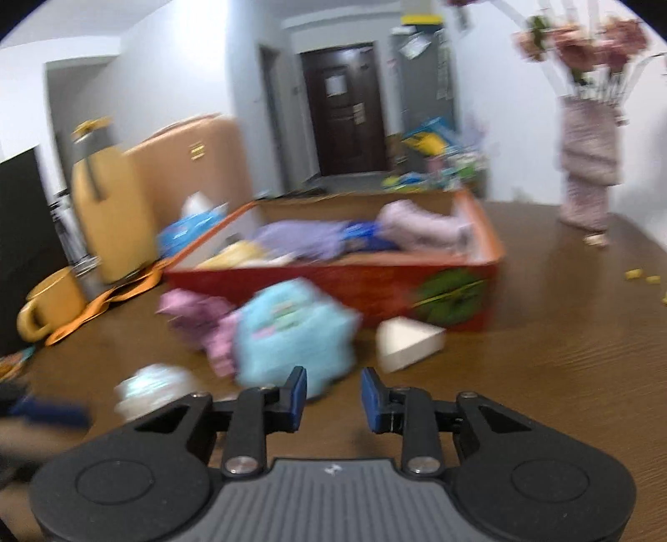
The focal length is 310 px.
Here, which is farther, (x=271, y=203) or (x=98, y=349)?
(x=271, y=203)

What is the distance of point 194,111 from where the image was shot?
225.4 centimetres

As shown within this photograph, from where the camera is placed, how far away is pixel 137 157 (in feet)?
1.622

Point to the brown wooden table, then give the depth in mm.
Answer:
[542,375], 198 mm

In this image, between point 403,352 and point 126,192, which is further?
point 126,192

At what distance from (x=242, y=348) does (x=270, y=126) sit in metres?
3.519

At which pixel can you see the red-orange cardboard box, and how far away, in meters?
(334, 284), 0.254 meters

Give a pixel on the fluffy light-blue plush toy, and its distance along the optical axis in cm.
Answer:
(292, 334), 21.6 cm

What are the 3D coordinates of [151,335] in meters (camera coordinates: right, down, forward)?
(-0.215, 0.040, 0.318)

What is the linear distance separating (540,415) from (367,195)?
35.3 cm

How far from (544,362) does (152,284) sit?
0.511 m

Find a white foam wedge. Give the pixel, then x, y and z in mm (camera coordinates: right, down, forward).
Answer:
(407, 343), at (55, 32, 229)

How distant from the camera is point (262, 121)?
111.49 inches

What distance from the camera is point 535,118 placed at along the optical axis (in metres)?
0.884

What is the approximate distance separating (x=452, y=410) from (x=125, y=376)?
31.0cm

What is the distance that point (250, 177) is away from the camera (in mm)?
615

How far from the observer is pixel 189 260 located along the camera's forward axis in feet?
1.082

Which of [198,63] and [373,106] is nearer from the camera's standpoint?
[198,63]

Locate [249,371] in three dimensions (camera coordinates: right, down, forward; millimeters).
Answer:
(-61, 50, 213)

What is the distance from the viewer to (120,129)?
7.843ft

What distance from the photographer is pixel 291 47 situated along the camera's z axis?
11.063 ft
